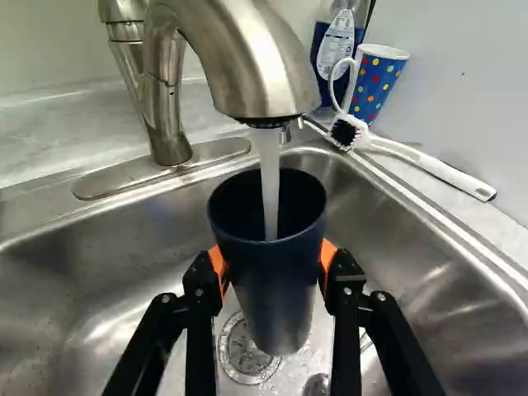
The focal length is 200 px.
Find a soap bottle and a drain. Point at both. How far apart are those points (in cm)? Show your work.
Soap bottle: pixel (337, 50), depth ~ 36.2 cm
Drain: pixel (247, 352), depth ~ 34.2 cm
Offset in the image plane ~ 57.0 cm
Depth offset = 36.2 - 34.2 = 2.0 cm
Distance = sqrt(offset in the image plane**2 + depth offset**2) = sqrt(57.0**2 + 2.0**2) = 57.0 cm
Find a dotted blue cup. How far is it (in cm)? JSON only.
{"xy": [377, 82], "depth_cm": 33.8}
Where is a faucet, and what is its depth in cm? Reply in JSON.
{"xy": [252, 63], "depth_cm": 8.2}
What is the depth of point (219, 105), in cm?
8.9
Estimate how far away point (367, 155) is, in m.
0.376
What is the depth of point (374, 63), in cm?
31.9
